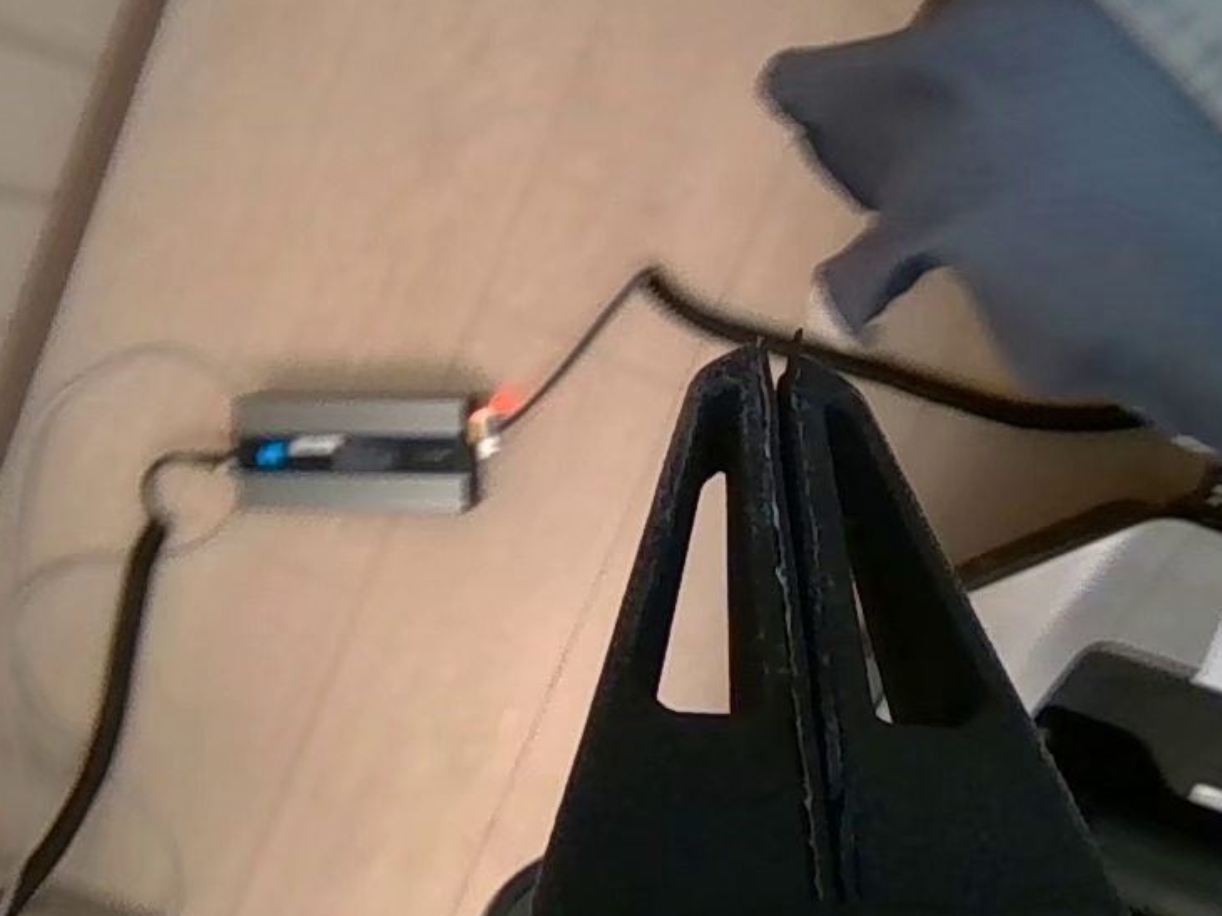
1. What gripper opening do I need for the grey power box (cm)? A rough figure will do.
around 11 centimeters
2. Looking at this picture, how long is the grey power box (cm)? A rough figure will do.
around 24 centimeters
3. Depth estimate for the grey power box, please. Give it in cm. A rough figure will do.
around 106 centimeters
